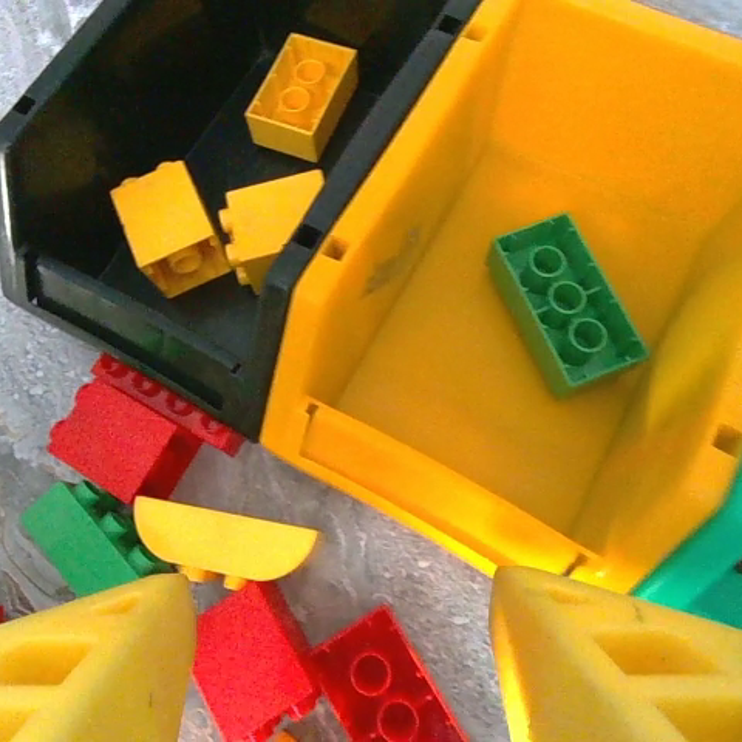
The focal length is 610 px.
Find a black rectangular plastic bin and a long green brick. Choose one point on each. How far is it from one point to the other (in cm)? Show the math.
Black rectangular plastic bin: at (153, 84), depth ≈ 24.1 cm
Long green brick: at (578, 333), depth ≈ 22.3 cm
Offset across the image ≈ 19.2 cm
Depth offset = 24.1 - 22.3 = 1.8 cm
Distance = √(offset across the image² + depth offset²) = √(19.2² + 1.8²) = 19.3 cm
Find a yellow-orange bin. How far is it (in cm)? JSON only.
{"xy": [676, 135], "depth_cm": 21.6}
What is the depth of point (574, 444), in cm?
22.6
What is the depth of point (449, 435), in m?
0.231
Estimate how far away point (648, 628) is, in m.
0.070
